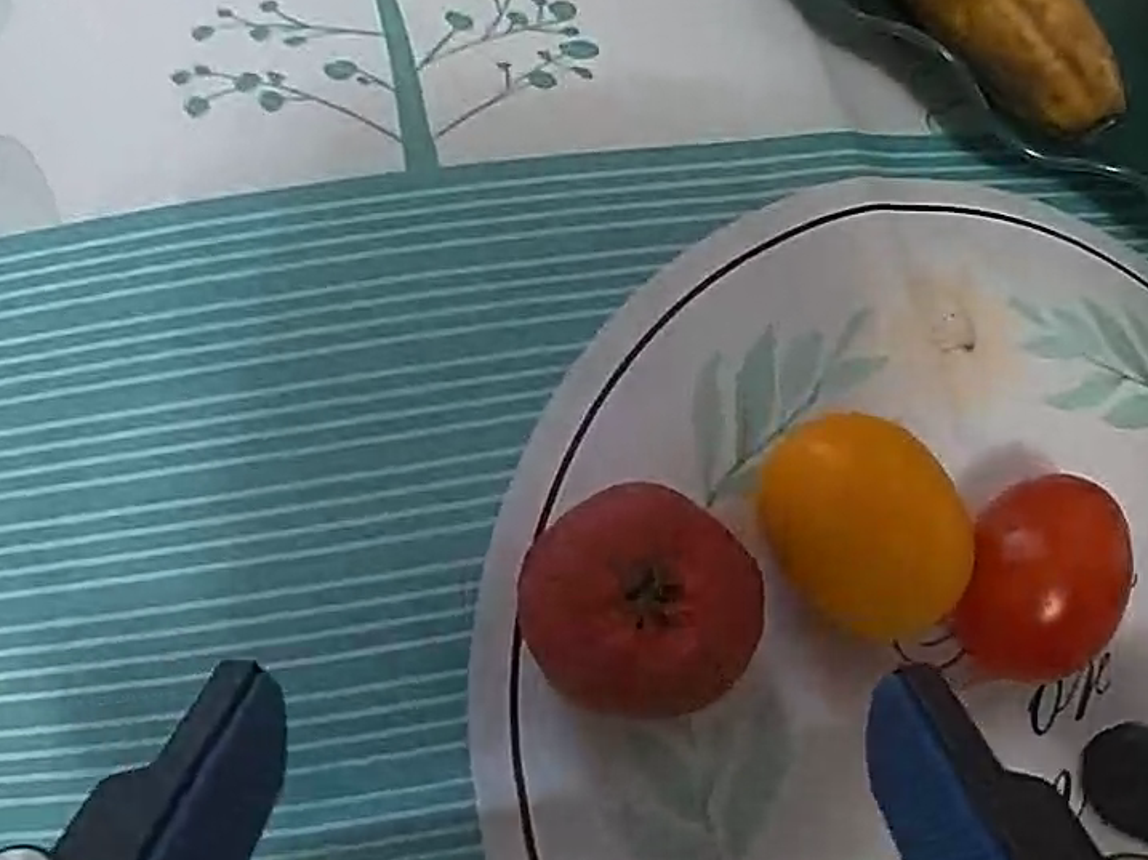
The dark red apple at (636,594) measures 0.034 m across.
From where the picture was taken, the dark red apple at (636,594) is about 0.128 m away.
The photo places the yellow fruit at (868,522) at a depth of 0.137 m.
